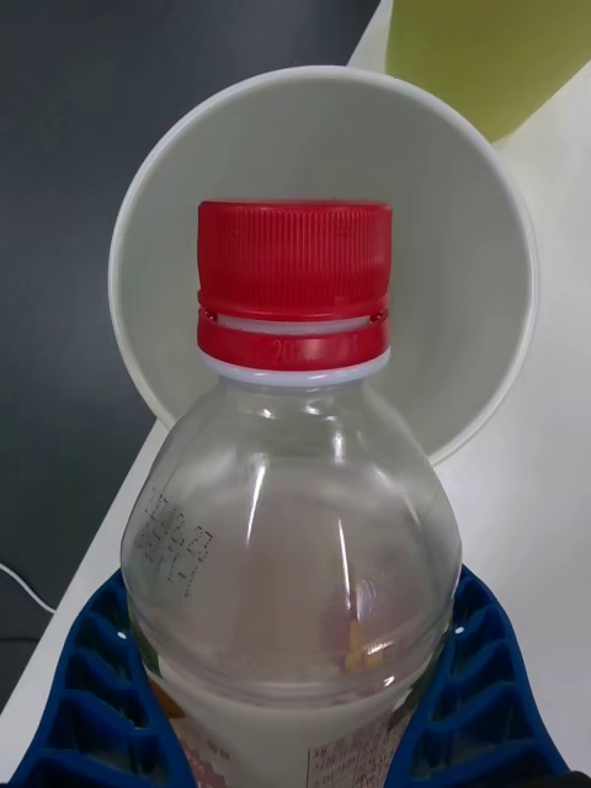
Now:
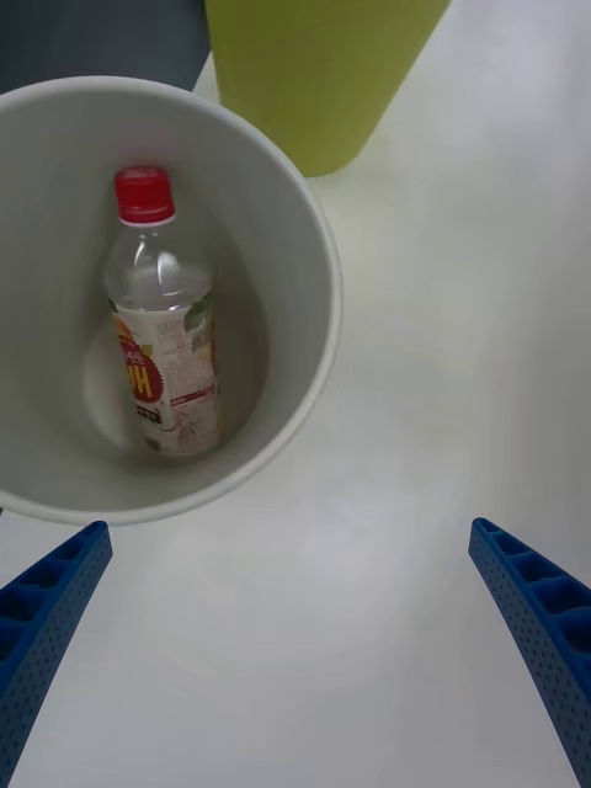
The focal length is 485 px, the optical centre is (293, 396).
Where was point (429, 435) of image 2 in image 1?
[546, 421]
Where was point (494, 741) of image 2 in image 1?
[563, 718]
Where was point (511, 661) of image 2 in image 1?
out of view
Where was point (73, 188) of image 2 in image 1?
[267, 153]
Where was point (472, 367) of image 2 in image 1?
out of view
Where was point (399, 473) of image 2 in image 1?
[510, 454]
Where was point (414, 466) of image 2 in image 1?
[526, 449]
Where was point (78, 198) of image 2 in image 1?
[268, 162]
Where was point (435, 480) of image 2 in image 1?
[545, 467]
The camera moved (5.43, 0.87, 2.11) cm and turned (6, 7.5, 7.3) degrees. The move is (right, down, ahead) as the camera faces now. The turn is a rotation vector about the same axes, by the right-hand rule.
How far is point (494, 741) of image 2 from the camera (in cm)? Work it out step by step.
Same point in image 1: (563, 718)
Lens distortion: small
Corrected for the turn = (563, 718) rotated by (-6, -7.5, -7.3) degrees = (542, 736)
Disparity in x = 542 - 494 = 48 px
Pixels from centre = 542 - 293 = 249 px
Depth = (focal length · move right - pixels from centre · move ahead) / disparity = (485 · 5.43 - 249 · 2.11) / 48 = (2633.55 - 525.39) / 48 = 2108.16 / 48 = 43.9 cm
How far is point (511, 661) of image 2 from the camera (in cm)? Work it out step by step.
Same point in image 1: out of view, so can't triangulate
Depth ≈ 44.4 cm
